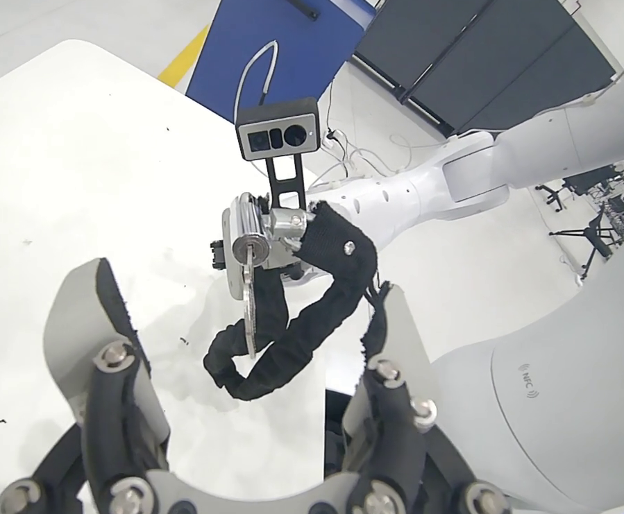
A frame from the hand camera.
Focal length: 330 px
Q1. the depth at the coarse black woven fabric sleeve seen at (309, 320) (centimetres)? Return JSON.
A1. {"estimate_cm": 21.8}

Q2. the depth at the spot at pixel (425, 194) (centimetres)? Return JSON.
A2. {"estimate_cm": 49.2}

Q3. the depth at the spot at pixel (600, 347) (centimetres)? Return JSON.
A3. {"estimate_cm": 33.0}

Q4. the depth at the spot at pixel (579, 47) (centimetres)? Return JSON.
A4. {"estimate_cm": 357.7}

